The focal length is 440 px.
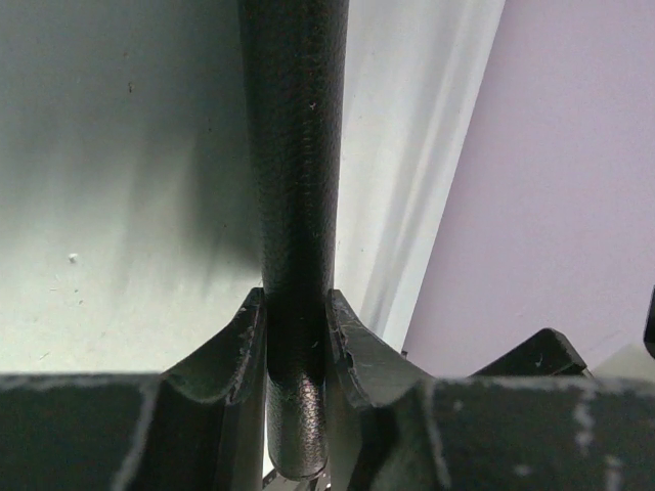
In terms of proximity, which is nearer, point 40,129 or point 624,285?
point 40,129

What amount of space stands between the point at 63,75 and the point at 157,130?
0.036 m

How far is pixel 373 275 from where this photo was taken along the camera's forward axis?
455 millimetres

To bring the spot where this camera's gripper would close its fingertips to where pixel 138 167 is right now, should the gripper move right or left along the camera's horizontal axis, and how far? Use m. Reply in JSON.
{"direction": "left", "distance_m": 0.052}

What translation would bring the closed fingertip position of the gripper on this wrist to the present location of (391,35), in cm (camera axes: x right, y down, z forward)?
(5.4, -16.8, 16.4)

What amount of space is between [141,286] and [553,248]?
720 mm

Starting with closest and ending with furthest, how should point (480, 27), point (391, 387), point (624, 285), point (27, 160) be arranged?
point (391, 387) < point (27, 160) < point (480, 27) < point (624, 285)

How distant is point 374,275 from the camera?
455 mm

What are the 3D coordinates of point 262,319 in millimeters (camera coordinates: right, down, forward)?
(-17, 20, 116)

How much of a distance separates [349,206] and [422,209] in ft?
0.905

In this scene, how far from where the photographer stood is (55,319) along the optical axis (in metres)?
0.126

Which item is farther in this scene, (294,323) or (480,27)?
(480,27)

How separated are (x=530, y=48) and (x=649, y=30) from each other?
162 mm

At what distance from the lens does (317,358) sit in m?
0.134

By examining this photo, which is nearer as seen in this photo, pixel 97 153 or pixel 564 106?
pixel 97 153

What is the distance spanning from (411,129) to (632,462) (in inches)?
16.55

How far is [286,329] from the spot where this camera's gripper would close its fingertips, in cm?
2.1

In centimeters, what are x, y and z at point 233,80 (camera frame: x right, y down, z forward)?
(-3.7, -6.5, 17.0)

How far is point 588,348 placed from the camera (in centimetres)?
70.7

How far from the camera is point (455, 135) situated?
2.179 feet

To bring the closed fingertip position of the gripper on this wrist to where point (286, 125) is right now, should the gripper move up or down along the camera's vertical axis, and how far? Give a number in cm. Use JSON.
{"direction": "up", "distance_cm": 4.7}

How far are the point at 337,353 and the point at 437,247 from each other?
730mm

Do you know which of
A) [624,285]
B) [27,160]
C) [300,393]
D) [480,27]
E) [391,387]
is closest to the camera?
[391,387]

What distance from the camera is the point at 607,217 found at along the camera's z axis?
2.315 ft

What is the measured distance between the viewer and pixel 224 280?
8.04 inches

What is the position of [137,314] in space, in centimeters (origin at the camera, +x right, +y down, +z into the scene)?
(-7.0, 2.5, 15.8)

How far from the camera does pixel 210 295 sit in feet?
0.646
